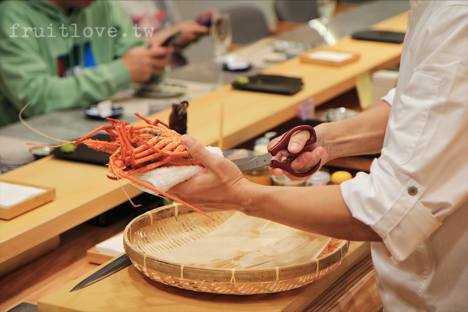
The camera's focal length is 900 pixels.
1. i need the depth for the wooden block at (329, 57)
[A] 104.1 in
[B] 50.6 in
[A]
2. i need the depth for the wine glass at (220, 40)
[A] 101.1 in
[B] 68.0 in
[A]
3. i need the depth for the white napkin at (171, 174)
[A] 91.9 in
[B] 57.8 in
[B]
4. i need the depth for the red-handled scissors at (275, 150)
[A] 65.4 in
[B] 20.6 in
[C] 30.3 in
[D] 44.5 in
[A]
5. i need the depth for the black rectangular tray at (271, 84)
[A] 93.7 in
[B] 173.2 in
[A]
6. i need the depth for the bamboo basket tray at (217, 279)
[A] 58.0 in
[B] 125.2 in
[A]
